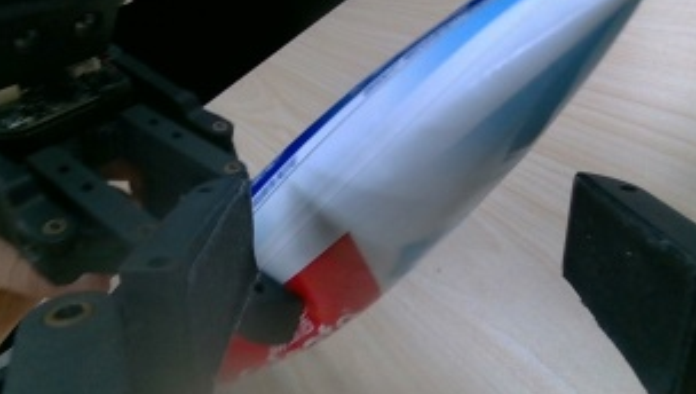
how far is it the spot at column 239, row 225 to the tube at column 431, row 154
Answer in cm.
4.7 cm
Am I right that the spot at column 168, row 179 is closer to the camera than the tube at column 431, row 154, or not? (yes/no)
No
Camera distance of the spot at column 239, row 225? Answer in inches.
3.5 in
